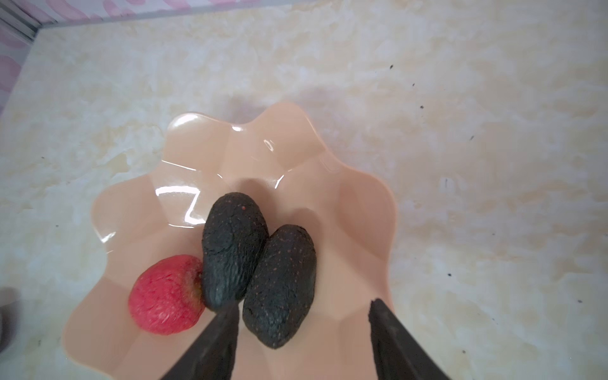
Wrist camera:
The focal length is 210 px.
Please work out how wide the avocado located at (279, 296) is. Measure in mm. 49 mm
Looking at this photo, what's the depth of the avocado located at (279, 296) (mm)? 150 mm
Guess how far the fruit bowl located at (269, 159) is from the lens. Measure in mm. 194 mm
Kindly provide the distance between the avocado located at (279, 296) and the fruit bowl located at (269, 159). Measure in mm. 107 mm
